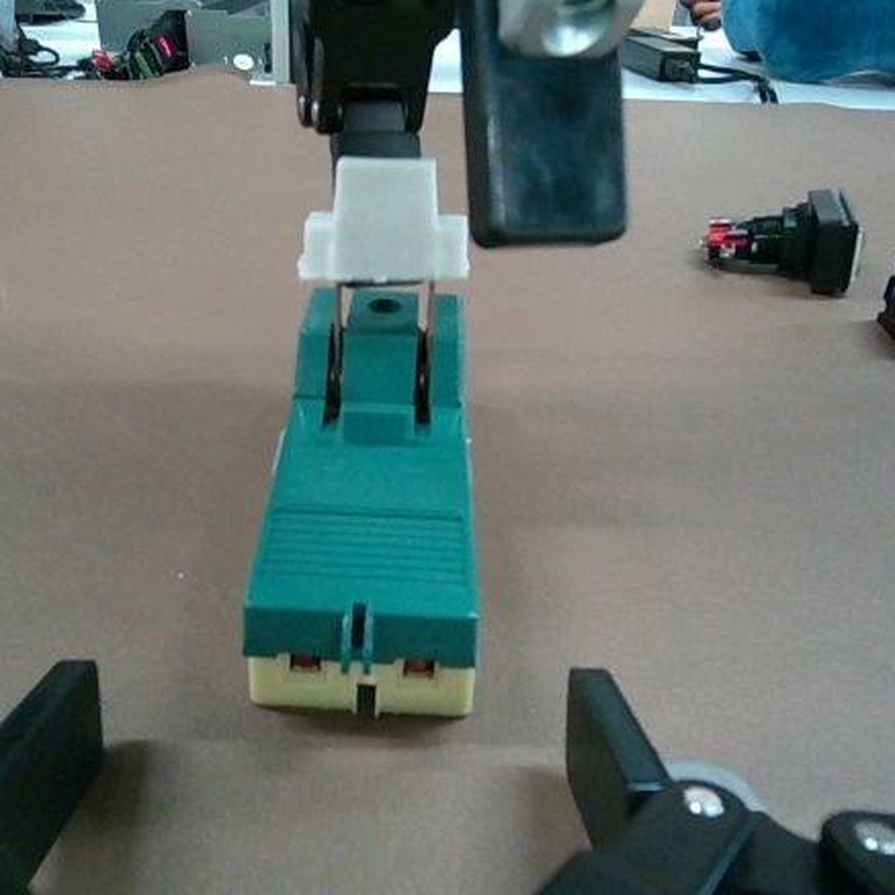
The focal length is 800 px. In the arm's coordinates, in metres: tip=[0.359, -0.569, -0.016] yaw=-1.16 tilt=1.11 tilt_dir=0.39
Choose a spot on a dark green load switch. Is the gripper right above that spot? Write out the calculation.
Dark green load switch: at (361, 527)
Spot straight below the gripper: (333, 712)
Offset right in the image ≈ 0.005 m
Offset up in the image ≈ 0.016 m
Image right, in the arm's axes = (cos(yaw), sin(yaw)) = (cos(-1.16), sin(-1.16)) = (0.399, -0.917)
Image up, in the arm's axes = (-sin(yaw), cos(yaw)) = (0.917, 0.399)
Move = offset right * image right + offset up * image up = 0.005 * (0.399, -0.917) + 0.016 * (0.917, 0.399) = (0.017, 0.002) m
Goal = tip + move = (0.359, -0.569) + (0.017, 0.002) = (0.376, -0.567) m
Distance to move = sqrt(0.017^2 + 0.002^2) = 0.017 m
Lined up (within 0.02 m)? 0.017 < 0.02, so yes
